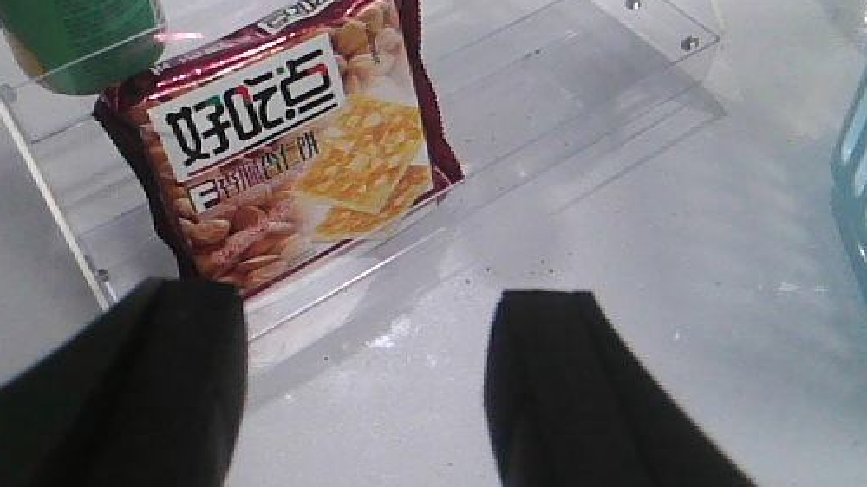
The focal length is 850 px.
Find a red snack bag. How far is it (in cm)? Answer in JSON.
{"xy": [280, 142], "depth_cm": 35.8}
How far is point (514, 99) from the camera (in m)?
0.494
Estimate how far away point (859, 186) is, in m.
0.400
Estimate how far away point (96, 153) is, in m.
0.480
